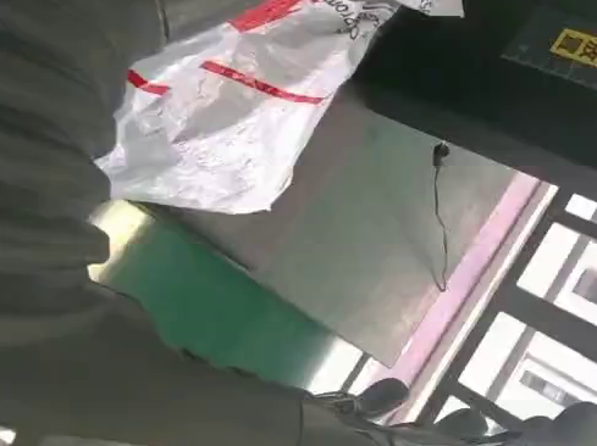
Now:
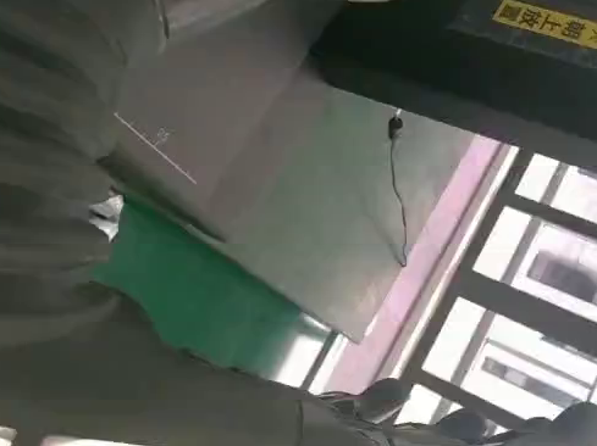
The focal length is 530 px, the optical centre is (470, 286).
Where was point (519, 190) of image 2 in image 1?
[569, 208]
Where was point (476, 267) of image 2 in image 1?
[520, 282]
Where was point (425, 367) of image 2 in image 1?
[461, 380]
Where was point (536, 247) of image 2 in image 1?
[583, 265]
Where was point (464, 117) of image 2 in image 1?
[512, 155]
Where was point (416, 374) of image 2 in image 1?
[452, 387]
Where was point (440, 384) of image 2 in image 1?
[475, 398]
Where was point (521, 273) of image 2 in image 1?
[566, 290]
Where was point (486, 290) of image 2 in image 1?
[528, 306]
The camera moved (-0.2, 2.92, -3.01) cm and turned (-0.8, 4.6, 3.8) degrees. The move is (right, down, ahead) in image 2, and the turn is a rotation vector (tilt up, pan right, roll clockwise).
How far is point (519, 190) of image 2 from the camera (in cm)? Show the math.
In image 1: (569, 208)
Lens distortion: small
With the camera's turn undone = (569, 208) rotated by (0.8, -4.6, -3.8) degrees = (520, 196)
Parallax in y = 196 − 190 = 6 px, too small to triangulate
Depth by eye ≈ 345.0 cm
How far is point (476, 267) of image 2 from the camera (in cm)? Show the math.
In image 1: (520, 282)
Lens distortion: small
With the camera's turn undone = (520, 282) rotated by (0.8, -4.6, -3.8) degrees = (477, 273)
Parallax in y = 273 − 267 = 6 px, too small to triangulate
Depth by eye ≈ 326.4 cm
